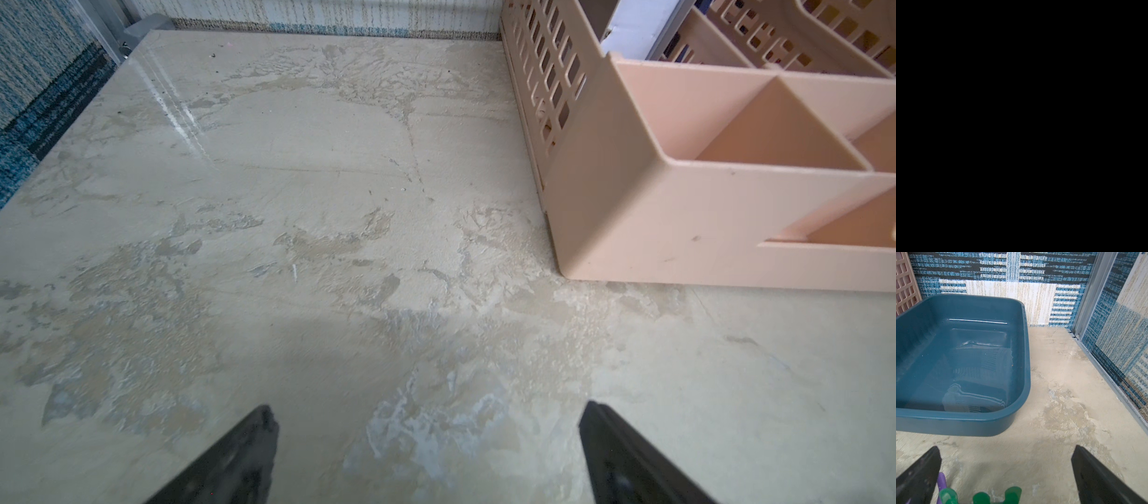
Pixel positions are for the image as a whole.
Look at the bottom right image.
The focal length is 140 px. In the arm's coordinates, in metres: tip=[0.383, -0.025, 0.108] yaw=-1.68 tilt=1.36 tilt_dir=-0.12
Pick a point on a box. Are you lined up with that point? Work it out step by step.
Box: pixel (918, 414)
Where the gripper would land if lowered straight down: (1004, 498)
Error right in the image ~ -0.085 m
Error up in the image ~ 0.041 m
Image right, in the arm's axes = (cos(yaw), sin(yaw)) = (cos(-1.68), sin(-1.68)) = (-0.109, -0.994)
Image up, in the arm's axes = (-sin(yaw), cos(yaw)) = (0.994, -0.109)
Move = error right * image right + error up * image up = -0.085 * (-0.109, -0.994) + 0.041 * (0.994, -0.109) = (0.050, 0.080) m
Target = tip + move = (0.383, -0.025) + (0.050, 0.080) = (0.433, 0.055) m
Length of the move = sqrt(0.050**2 + 0.080**2) = 0.094 m
Lined up (within 0.02 m)? 0.094 >= 0.02, so no
